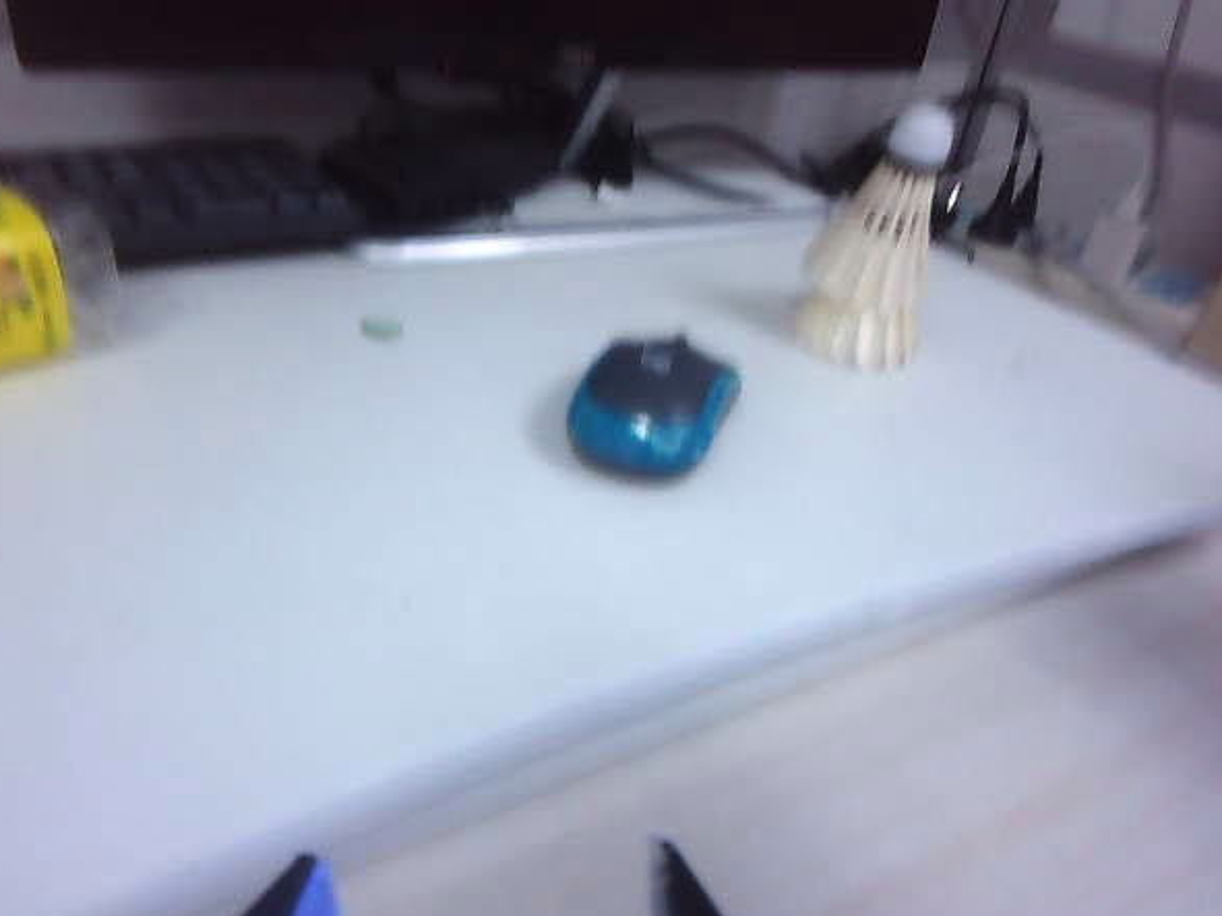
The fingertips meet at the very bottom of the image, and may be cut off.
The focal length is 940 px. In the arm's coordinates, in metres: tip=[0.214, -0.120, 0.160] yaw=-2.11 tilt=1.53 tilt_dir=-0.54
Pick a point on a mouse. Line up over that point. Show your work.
Mouse: pixel (650, 404)
Going straight down, the gripper lands: below the picture
Gap right in the picture ≈ 0.036 m
Gap up in the picture ≈ 0.240 m
Picture right, in the arm's axes = (cos(yaw), sin(yaw)) = (cos(-2.11), sin(-2.11)) = (-0.513, -0.858)
Picture up, in the arm's axes = (-sin(yaw), cos(yaw)) = (0.858, -0.513)
Move = gap right * picture right + gap up * picture up = 0.036 * (-0.513, -0.858) + 0.240 * (0.858, -0.513) = (0.187, -0.154) m
New position = tip + move = (0.214, -0.120) + (0.187, -0.154) = (0.401, -0.274) m
Length of the move = sqrt(0.187^2 + (-0.154)^2) = 0.242 m
Lined up already (within 0.02 m)? 0.242 >= 0.02, so no
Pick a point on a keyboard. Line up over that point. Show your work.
Keyboard: pixel (180, 201)
Going straight down, the gripper lands: below the picture
Gap right in the picture ≈ -0.180 m
Gap up in the picture ≈ 0.385 m
Picture right, in the arm's axes = (cos(yaw), sin(yaw)) = (cos(-2.11), sin(-2.11)) = (-0.513, -0.858)
Picture up, in the arm's axes = (-sin(yaw), cos(yaw)) = (0.858, -0.513)
Move = gap right * picture right + gap up * picture up = -0.180 * (-0.513, -0.858) + 0.385 * (0.858, -0.513) = (0.423, -0.043) m
New position = tip + move = (0.214, -0.120) + (0.423, -0.043) = (0.637, -0.163) m
Length of the move = sqrt(0.423^2 + (-0.043)^2) = 0.425 m
Lined up already (within 0.02 m)? 0.425 >= 0.02, so no
